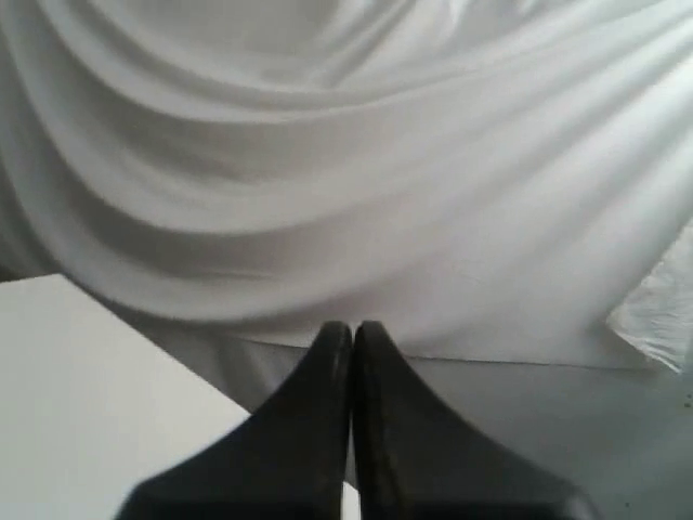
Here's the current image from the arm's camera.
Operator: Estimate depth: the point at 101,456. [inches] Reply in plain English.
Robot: The z-distance from the camera to the point at 101,456 is 29.2 in.
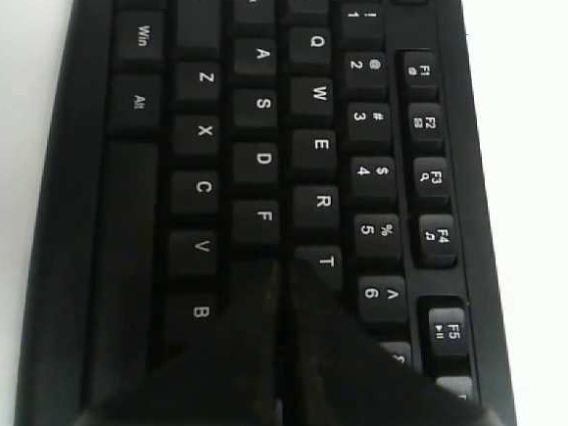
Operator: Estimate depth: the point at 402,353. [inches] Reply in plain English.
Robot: The z-distance from the camera to the point at 402,353 is 5.6 in.
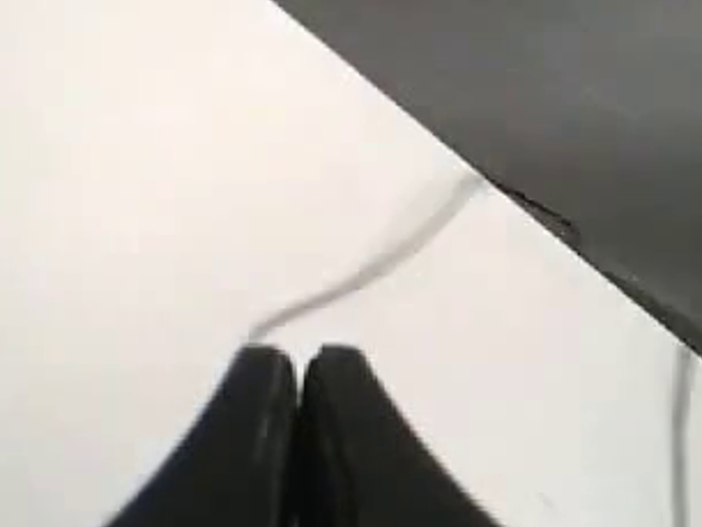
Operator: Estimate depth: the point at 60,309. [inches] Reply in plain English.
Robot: The z-distance from the camera to the point at 60,309 is 18.7 in.
